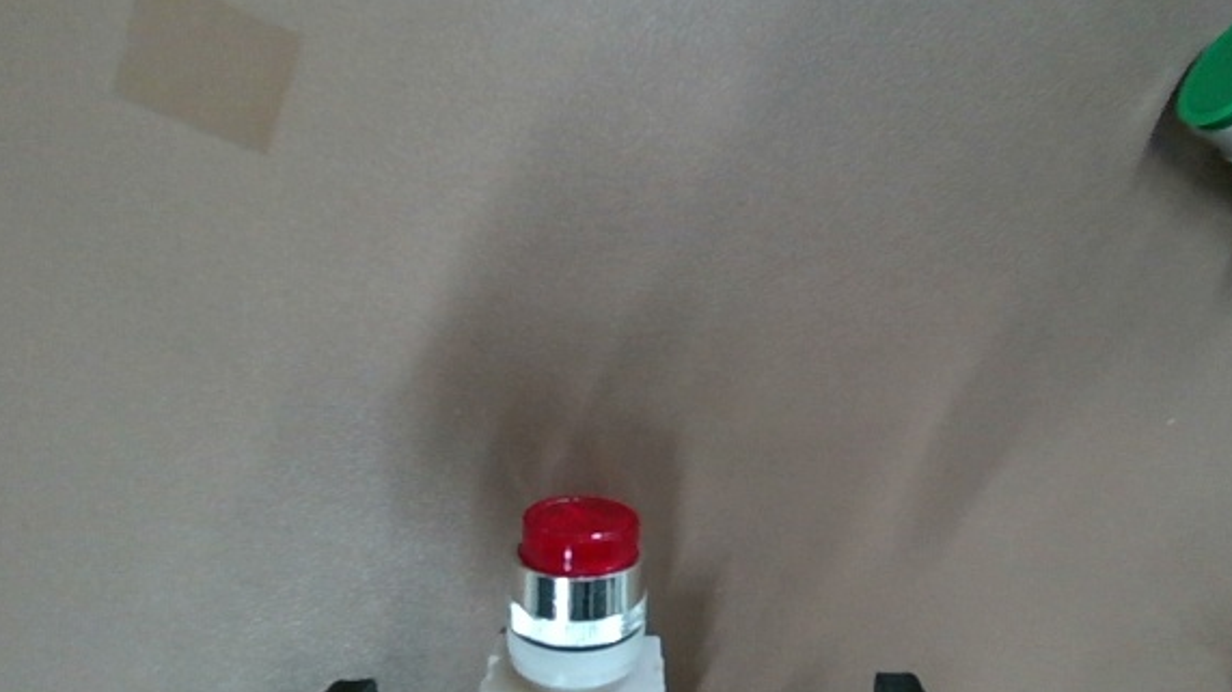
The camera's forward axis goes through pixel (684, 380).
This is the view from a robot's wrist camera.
Where in 3D space is the red button, relative to the camera? Use the camera axes x right, y down, z forward and give the answer in centimeters. (-2.1, 2.9, 15.9)
